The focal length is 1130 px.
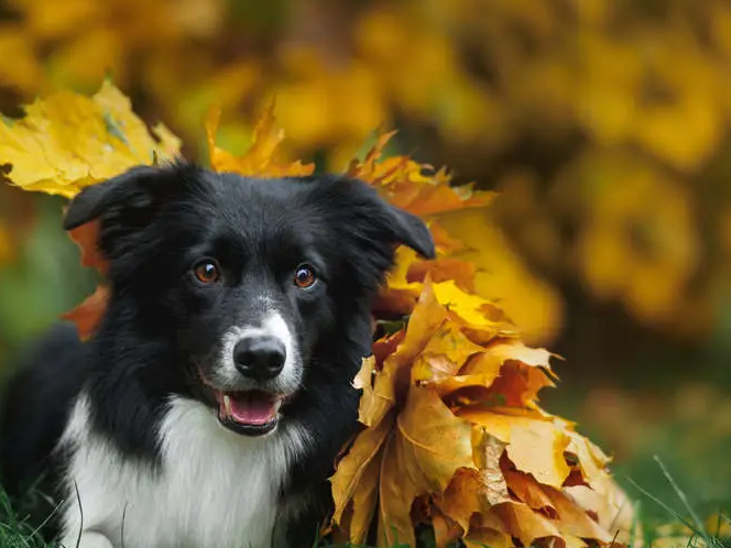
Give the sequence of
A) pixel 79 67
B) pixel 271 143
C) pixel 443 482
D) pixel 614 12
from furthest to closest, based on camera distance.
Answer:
1. pixel 614 12
2. pixel 79 67
3. pixel 271 143
4. pixel 443 482

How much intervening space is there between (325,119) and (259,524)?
98.3 inches

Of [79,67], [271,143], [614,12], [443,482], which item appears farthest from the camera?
[614,12]

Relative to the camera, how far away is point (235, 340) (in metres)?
2.92

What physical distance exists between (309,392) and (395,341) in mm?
288

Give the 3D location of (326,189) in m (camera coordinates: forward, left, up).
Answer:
(3.28, 0.11, 0.24)

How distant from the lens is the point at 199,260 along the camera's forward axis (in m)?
3.11

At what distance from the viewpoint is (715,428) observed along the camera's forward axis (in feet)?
20.9

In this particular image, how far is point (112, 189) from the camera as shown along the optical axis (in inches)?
121

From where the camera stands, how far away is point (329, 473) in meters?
3.18

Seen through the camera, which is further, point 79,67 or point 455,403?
point 79,67

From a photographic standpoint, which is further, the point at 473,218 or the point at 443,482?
the point at 473,218

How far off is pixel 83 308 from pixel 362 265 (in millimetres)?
922

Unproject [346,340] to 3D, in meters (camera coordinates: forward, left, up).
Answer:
(3.25, 0.06, -0.19)

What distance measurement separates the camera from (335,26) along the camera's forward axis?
5.30 metres

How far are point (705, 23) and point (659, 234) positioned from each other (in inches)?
44.1

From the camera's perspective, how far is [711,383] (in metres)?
8.25

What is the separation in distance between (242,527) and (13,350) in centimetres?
410

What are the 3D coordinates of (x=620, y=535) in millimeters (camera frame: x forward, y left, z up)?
(3366, -750, -771)

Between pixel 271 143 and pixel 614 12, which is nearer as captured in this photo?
pixel 271 143

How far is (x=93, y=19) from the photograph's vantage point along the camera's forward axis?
16.8ft

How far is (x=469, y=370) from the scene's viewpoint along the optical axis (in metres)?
3.17

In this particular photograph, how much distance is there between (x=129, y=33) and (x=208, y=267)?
8.04 ft
